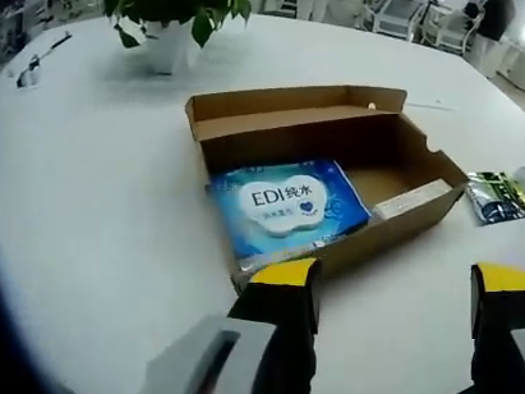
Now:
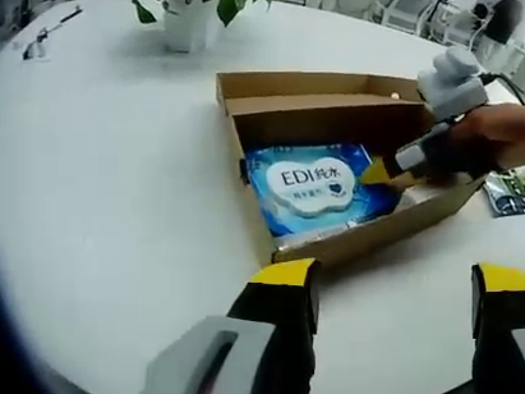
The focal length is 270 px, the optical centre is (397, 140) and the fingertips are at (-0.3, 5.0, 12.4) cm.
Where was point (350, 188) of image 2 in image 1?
[322, 206]
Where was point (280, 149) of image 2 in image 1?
[251, 169]
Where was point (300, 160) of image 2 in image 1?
[272, 179]
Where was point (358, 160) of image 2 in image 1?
[331, 176]
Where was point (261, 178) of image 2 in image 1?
[232, 200]
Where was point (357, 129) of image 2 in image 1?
[330, 144]
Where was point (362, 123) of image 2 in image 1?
[335, 138]
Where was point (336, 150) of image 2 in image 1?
[309, 167]
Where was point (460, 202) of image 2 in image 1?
[440, 213]
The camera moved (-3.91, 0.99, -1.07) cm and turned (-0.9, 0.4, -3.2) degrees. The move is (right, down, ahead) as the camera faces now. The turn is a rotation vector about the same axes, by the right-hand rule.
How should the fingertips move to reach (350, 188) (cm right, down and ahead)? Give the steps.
Match in image 1: (322, 206)
Lens distortion: too large to triangulate
Depth ≈ 31.1 cm
Right of the camera ≈ -5.5 cm
Down from the camera ≈ 5.7 cm
Offset = (right, down, depth) − fingertips = (-5.5, 5.7, 31.1) − (-0.3, 5.0, 12.4) = (-5.2, 0.7, 18.7) cm
Between the fingers? no
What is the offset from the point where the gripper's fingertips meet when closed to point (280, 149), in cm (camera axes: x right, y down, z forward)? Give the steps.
Match in image 1: (251, 169)
Lens distortion: too large to triangulate
Depth ≈ 29.2 cm
Right of the camera ≈ -13.6 cm
Down from the camera ≈ 1.0 cm
Offset = (right, down, depth) − fingertips = (-13.6, 1.0, 29.2) − (-0.3, 5.0, 12.4) = (-13.3, -4.0, 16.8) cm
Between the fingers? no
